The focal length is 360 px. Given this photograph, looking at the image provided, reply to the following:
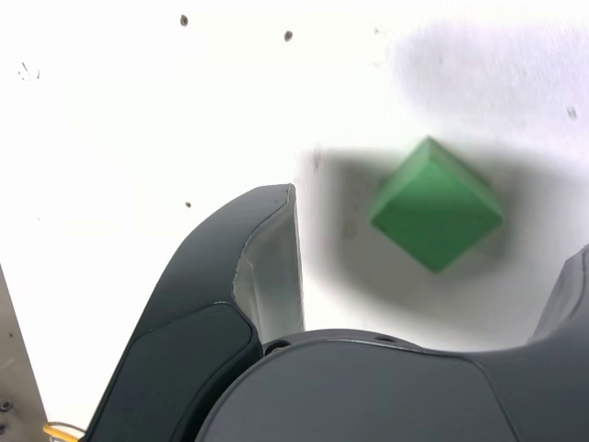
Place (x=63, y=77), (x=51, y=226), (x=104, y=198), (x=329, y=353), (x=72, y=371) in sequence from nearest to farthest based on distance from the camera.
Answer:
(x=329, y=353)
(x=63, y=77)
(x=104, y=198)
(x=51, y=226)
(x=72, y=371)

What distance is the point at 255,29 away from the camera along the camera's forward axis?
7.02 inches

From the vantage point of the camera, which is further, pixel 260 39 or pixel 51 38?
pixel 51 38

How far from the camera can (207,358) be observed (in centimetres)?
6.4

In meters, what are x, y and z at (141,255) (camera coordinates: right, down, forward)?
(-0.113, 0.026, 0.270)

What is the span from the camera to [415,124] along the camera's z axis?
0.175 meters

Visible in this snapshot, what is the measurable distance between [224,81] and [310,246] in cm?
10.7

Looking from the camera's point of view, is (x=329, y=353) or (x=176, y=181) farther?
(x=176, y=181)

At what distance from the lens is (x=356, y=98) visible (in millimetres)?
178

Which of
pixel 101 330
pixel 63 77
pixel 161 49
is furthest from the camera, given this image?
pixel 101 330

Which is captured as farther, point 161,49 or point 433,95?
point 161,49

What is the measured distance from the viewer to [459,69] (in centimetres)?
16.0

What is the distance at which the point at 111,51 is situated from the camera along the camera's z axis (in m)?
0.206

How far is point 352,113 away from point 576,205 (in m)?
0.115

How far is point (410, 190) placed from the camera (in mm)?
150

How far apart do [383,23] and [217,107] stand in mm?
96

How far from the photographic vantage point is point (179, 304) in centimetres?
7.6

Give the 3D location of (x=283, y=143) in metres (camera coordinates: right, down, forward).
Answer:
(-0.004, -0.043, 0.199)

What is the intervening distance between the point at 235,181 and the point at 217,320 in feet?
0.511

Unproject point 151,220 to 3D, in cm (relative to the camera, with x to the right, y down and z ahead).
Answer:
(-9.9, -0.1, 25.3)

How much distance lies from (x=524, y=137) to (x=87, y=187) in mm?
271

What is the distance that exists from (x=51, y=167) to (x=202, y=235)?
0.228 meters

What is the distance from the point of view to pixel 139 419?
0.057 metres
